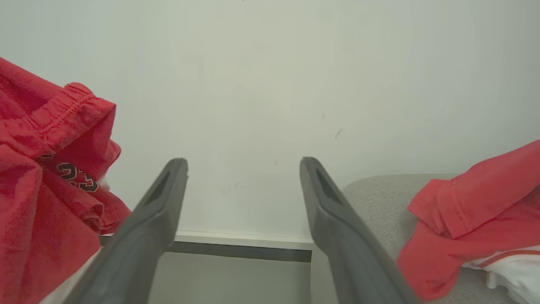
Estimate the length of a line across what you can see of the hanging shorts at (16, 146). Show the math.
Actual size ≈ 15.9 cm
Opposite edges: (3, 59), (40, 302)
Size in pixels = √((40 - 3)² + (302 - 59)²) = 246 px
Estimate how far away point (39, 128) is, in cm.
17.5
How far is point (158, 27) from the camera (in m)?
0.51
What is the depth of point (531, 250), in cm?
21.9
